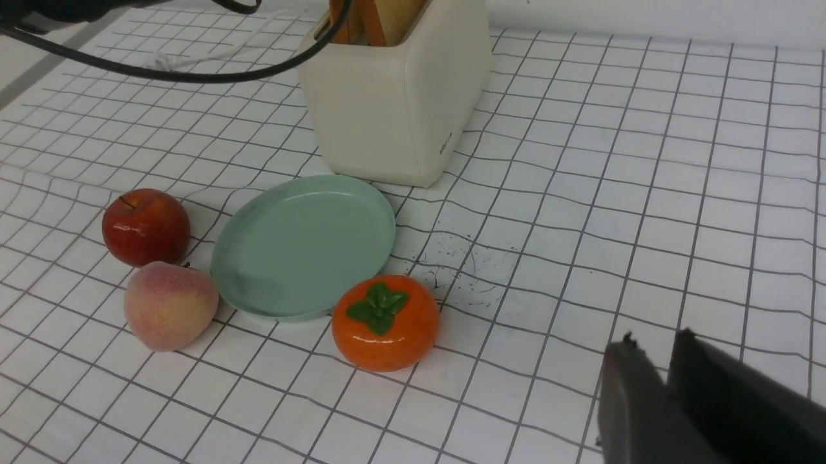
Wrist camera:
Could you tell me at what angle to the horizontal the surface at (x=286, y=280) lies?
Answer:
1°
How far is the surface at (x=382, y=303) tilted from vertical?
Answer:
88°
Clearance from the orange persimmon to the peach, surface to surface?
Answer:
5.2 in
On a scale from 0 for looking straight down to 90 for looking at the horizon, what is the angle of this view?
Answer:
44°
